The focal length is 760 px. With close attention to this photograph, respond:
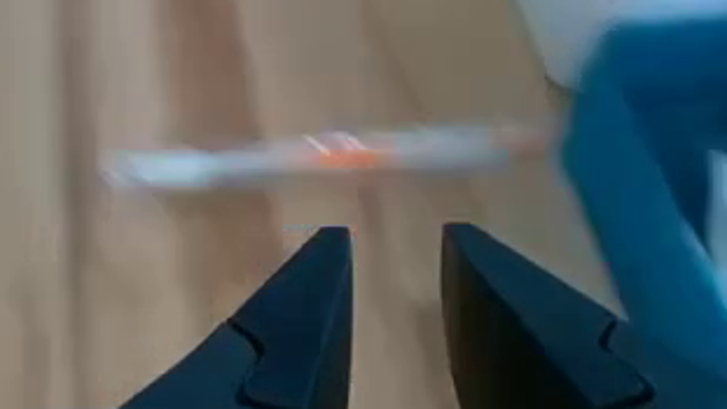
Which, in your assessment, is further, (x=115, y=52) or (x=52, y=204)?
(x=115, y=52)

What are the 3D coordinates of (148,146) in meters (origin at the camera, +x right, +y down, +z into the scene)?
(-0.094, -0.026, 0.326)

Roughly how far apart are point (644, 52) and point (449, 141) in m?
0.09

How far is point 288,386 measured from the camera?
6.3 cm

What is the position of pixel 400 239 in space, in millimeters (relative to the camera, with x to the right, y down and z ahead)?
(16, 14, 325)

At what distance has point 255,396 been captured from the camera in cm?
6.2

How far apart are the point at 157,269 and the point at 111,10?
0.444 feet

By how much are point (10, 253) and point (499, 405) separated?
0.26m

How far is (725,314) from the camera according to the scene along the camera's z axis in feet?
0.85

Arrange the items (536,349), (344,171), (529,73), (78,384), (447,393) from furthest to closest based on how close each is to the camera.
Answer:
(529,73), (344,171), (447,393), (78,384), (536,349)

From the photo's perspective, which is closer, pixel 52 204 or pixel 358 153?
pixel 52 204

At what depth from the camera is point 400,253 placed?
12.69 inches

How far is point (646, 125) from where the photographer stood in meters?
0.37

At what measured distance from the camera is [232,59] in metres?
0.35

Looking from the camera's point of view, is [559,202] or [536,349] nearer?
[536,349]

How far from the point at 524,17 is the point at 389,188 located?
0.12 metres

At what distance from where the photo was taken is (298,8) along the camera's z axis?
0.37 m

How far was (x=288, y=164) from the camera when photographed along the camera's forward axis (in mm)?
332

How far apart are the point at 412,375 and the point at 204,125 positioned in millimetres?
139

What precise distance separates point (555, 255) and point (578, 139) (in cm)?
5.3

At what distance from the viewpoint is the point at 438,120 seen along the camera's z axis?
13.95 inches

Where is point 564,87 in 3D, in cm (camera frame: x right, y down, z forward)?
(9.8, -5.8, 37.0)

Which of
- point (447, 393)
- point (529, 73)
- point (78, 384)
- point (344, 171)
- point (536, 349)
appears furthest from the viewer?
point (529, 73)
